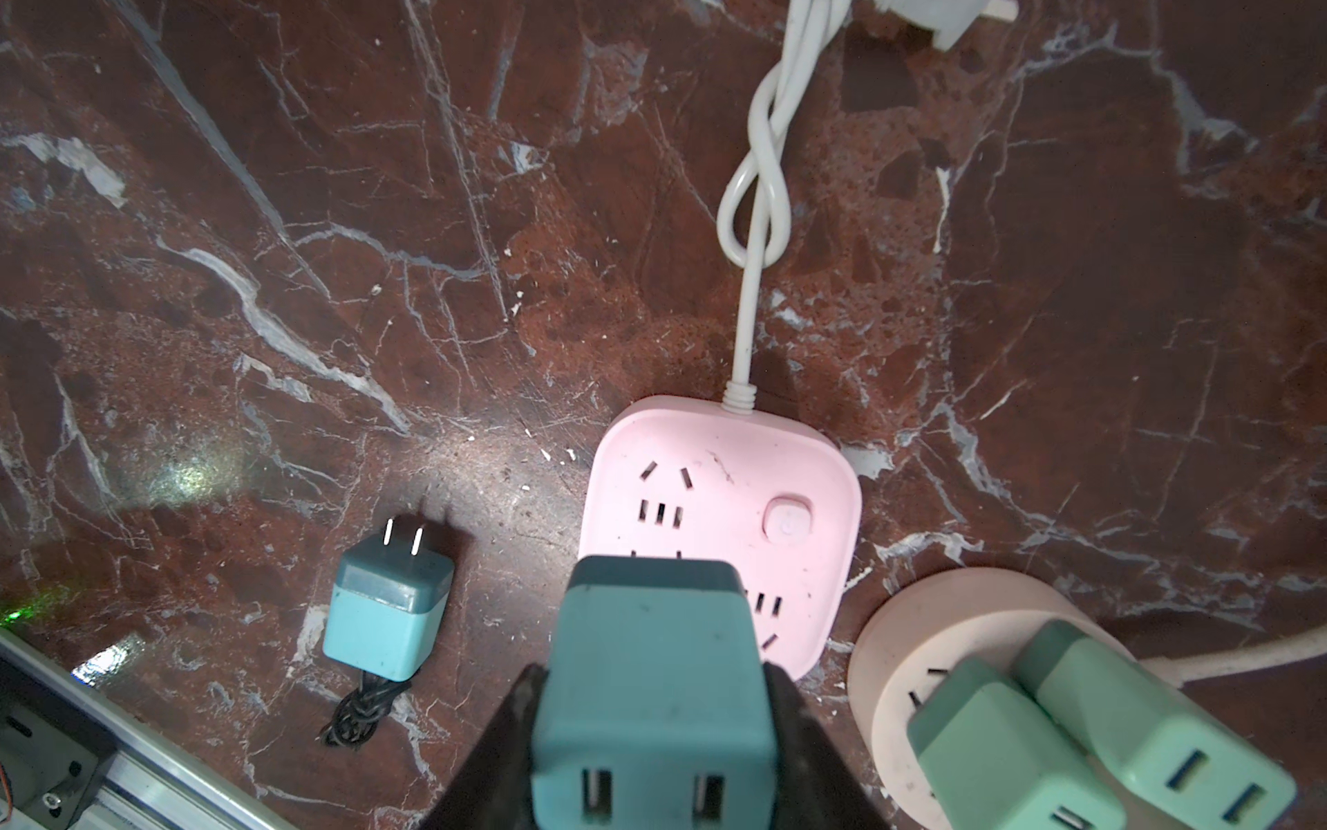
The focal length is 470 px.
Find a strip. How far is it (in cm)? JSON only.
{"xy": [717, 488], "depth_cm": 16.6}
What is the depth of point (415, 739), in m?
0.240
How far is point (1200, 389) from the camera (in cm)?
17.3
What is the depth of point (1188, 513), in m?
0.183
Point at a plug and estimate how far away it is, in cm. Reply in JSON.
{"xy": [650, 647], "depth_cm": 8.8}
